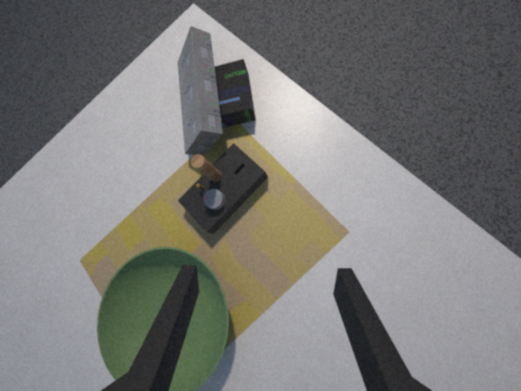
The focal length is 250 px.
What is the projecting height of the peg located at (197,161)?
approx. 67 mm
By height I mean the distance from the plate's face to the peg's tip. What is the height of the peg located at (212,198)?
approx. 13 mm
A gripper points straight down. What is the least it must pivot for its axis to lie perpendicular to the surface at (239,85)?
approx. 0°
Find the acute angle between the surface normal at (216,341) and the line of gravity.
approx. 47°
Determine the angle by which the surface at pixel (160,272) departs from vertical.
approx. 57°
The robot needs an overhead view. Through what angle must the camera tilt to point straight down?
approx. 15°
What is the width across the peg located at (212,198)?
approx. 28 mm
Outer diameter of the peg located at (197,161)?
approx. 17 mm
